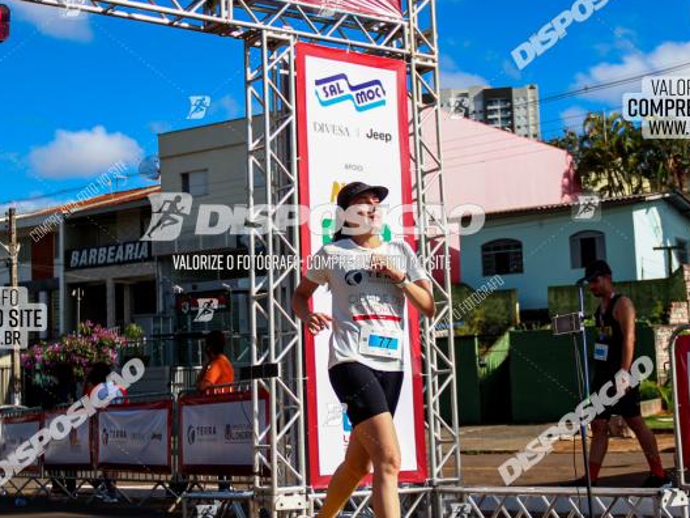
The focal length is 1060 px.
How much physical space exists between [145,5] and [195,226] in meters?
35.1

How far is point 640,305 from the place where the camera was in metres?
31.3

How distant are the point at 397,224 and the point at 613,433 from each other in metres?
2.68

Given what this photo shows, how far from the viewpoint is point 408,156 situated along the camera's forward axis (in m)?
9.78

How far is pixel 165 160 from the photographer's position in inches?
1793

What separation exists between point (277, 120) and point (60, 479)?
21.2 feet

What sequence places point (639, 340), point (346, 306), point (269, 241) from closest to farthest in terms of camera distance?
point (346, 306) → point (269, 241) → point (639, 340)

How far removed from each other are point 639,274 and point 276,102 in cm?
2710

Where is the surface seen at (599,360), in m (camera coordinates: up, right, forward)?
(-0.82, 2.05, 8.58)

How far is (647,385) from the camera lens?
87.8ft

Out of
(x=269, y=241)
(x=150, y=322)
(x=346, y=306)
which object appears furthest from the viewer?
(x=150, y=322)

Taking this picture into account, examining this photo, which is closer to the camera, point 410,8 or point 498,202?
point 410,8

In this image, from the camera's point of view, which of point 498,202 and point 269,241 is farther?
point 498,202

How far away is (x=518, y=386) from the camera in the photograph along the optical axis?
29123 mm

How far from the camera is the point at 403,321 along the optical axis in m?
5.58

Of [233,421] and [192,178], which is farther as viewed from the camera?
[192,178]

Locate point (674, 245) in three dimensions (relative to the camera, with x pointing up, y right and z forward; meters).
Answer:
(0.48, 11.40, 36.65)

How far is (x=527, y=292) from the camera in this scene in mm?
36378

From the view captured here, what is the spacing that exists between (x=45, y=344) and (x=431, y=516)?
97.7ft

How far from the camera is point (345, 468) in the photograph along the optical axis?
213 inches

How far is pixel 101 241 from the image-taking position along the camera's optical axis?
4773 cm

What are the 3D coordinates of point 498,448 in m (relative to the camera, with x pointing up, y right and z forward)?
(-3.83, 3.11, 21.54)

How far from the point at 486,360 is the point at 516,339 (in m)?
1.45
